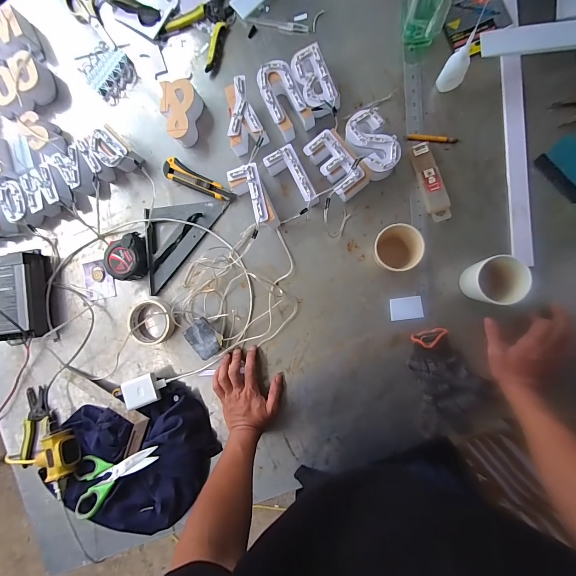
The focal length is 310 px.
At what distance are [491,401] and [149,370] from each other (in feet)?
2.10

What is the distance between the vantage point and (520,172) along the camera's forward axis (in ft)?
1.76

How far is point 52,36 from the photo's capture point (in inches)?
28.15

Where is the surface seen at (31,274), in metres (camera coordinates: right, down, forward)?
(-0.540, -0.028, 0.650)

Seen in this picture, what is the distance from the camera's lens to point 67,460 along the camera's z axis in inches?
24.08

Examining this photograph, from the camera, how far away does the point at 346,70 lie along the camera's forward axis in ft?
2.00

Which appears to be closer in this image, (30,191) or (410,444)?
(410,444)

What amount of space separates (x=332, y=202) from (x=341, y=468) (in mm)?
489

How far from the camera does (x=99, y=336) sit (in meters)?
0.66

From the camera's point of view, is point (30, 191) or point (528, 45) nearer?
point (528, 45)

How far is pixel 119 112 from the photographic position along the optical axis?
2.247 ft

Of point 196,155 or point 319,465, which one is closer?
point 319,465

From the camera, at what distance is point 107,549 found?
64.3 centimetres

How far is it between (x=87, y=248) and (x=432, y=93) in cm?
77.6

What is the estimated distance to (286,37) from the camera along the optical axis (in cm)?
61.4

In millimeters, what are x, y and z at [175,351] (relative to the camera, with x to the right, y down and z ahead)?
(-229, 129, 630)

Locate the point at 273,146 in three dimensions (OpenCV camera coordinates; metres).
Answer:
(-0.028, -0.276, 0.604)

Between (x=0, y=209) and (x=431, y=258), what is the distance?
34.64 inches

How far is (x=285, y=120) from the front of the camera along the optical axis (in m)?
0.57

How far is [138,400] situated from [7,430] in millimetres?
367

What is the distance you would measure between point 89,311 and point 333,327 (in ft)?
1.69
